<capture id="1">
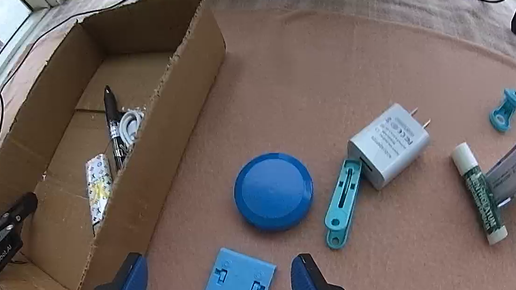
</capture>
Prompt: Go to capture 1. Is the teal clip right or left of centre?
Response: Right

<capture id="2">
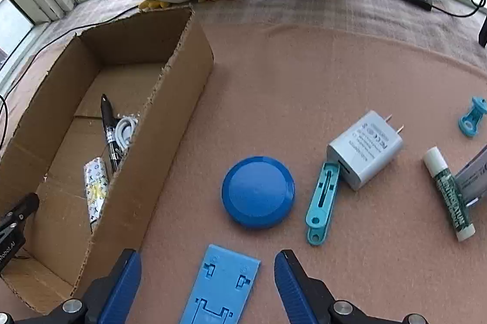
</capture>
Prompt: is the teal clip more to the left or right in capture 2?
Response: Right

